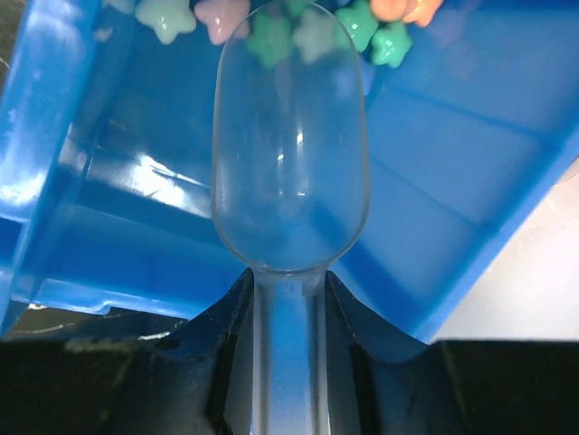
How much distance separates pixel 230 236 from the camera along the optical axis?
0.119 meters

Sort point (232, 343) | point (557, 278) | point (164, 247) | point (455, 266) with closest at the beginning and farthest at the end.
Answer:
1. point (232, 343)
2. point (455, 266)
3. point (164, 247)
4. point (557, 278)

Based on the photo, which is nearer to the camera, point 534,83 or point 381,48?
point 534,83

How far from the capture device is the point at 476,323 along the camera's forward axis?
22.69 inches

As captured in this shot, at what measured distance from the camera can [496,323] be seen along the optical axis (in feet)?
1.790

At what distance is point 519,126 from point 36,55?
0.158m

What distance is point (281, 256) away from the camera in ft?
0.386

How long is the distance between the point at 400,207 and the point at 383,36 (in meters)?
0.093

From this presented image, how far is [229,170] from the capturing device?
12.0cm

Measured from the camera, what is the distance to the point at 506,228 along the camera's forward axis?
0.423 ft

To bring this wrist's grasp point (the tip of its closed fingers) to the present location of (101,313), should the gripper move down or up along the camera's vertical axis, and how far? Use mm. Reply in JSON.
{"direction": "down", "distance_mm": 22}

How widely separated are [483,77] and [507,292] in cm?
47.9

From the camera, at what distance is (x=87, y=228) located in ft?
0.570

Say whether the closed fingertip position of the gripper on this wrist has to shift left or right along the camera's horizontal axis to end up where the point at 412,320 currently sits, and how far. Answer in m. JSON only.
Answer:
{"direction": "right", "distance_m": 0.053}

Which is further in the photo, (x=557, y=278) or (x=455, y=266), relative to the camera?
(x=557, y=278)

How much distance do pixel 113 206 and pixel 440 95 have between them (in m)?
0.178

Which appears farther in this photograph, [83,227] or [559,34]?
[83,227]

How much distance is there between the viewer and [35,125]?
10.3 centimetres

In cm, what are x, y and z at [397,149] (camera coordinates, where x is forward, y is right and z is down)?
(18.4, 5.4, -3.8)

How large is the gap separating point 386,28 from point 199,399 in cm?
20.0

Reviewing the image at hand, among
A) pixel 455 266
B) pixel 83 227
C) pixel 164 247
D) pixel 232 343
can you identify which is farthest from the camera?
pixel 164 247

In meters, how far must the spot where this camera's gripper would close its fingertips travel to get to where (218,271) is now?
0.069

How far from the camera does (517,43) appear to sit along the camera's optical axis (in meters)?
0.137

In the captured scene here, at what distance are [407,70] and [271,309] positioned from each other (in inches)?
5.88

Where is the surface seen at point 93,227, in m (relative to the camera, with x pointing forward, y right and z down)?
(0.177, -0.101, 0.003)

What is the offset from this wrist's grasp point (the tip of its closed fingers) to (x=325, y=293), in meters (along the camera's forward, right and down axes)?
(-0.044, 0.011, 0.002)

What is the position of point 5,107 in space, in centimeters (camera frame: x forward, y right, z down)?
(9.8, -8.0, -3.2)
